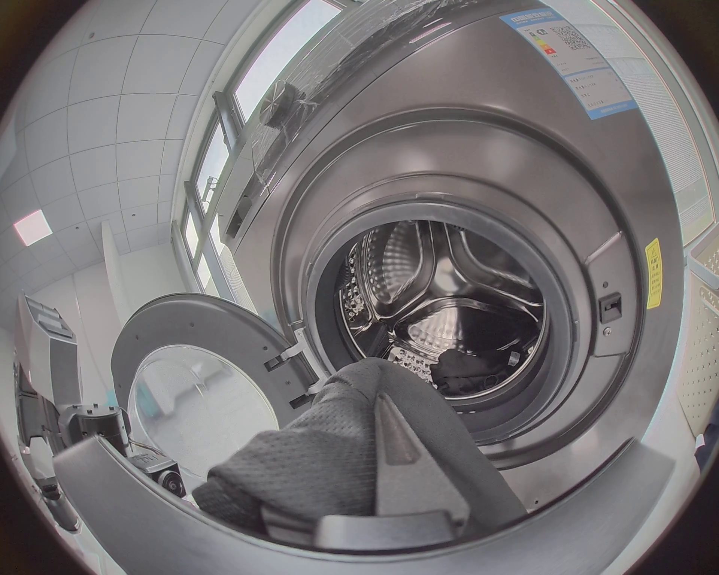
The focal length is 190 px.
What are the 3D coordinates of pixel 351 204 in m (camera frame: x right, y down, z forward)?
(-0.009, -0.083, 0.187)

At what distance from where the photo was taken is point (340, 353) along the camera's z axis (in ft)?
1.035

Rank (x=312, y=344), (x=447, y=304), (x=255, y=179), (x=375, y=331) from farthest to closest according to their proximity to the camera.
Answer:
(x=375, y=331), (x=447, y=304), (x=312, y=344), (x=255, y=179)

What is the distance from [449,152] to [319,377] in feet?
1.200

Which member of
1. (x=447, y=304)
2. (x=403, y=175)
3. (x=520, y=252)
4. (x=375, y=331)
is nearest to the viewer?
(x=520, y=252)

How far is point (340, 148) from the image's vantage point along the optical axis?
0.538 feet

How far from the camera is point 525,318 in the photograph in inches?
13.98

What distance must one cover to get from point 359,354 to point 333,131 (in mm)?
338

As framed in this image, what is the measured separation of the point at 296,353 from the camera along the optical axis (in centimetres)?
30.8

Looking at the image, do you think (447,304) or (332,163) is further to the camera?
(447,304)

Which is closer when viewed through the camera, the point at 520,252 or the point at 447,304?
the point at 520,252

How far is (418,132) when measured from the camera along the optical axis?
127 millimetres

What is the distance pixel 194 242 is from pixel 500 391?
12.193ft

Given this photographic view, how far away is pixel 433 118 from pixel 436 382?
385 millimetres

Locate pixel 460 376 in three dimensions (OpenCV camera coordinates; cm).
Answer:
(17.1, 15.4, 29.2)

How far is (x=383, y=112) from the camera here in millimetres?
129

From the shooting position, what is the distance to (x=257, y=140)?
0.694 ft

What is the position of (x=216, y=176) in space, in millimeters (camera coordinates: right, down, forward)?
(-1569, -1206, 1655)

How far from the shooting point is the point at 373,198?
0.172 m

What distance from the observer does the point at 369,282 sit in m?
0.568

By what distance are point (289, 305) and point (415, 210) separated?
245mm

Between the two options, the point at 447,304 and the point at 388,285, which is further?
the point at 388,285
